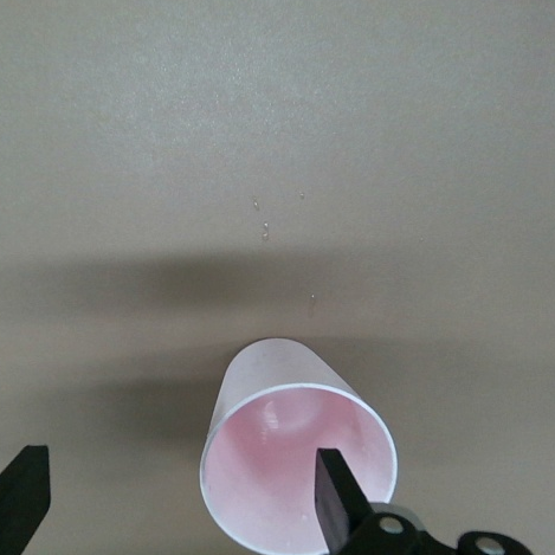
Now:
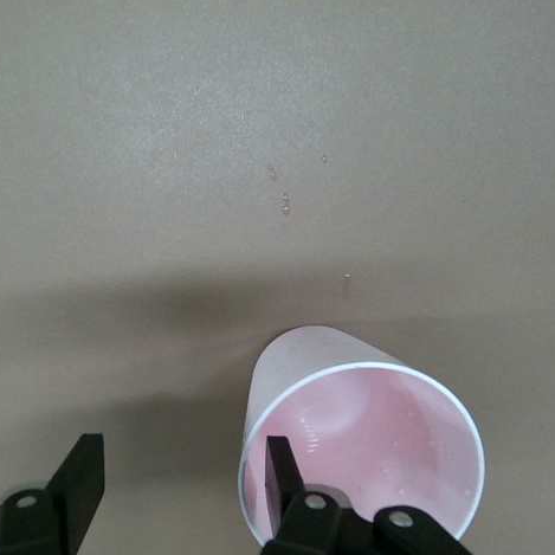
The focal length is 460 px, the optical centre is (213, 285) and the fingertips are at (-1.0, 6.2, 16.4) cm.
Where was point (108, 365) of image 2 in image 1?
[96, 342]
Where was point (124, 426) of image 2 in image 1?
[106, 400]
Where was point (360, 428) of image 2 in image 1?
[309, 432]
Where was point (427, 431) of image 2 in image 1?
[361, 436]
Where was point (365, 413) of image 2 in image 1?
[315, 421]
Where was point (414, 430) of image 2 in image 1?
[352, 438]
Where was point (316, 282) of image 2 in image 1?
[287, 299]
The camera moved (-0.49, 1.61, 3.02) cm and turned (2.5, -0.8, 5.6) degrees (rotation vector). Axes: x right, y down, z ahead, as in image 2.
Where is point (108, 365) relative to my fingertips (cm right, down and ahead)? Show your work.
Same point in image 1: (96, 342)
Lens distortion: small
With the camera's turn undone = (96, 342) rotated by (-2.5, 0.8, -5.6) degrees = (109, 373)
Parallax in y = 373 - 365 = 8 px, too small to triangulate
Depth ≈ 21.8 cm
Right of the camera = (x - centre x) × depth / focal length = (108 - 213) × 21.8 / 460 = -5.0 cm
Down from the camera = (y - centre y) × depth / focal length = (365 - 285) × 21.8 / 460 = 3.8 cm
Offset = (right, down, depth) - fingertips = (-5.0, 3.8, 21.8) - (-1.0, 6.2, 16.4) = (-4.0, -2.4, 5.4) cm
Between the fingers? no
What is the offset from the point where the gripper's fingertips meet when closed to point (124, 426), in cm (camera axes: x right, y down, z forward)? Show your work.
Same point in image 1: (106, 400)
Lens distortion: small
With the camera's turn undone = (106, 400) rotated by (-2.5, 0.8, -5.6) degrees = (124, 431)
Parallax in y = 431 - 426 = 5 px, too small to triangulate
Depth ≈ 22.5 cm
Right of the camera = (x - centre x) × depth / focal length = (124 - 213) × 22.5 / 460 = -4.4 cm
Down from the camera = (y - centre y) × depth / focal length = (426 - 285) × 22.5 / 460 = 6.9 cm
Offset = (right, down, depth) - fingertips = (-4.4, 6.9, 22.5) - (-1.0, 6.2, 16.4) = (-3.4, 0.7, 6.1) cm
Between the fingers? no
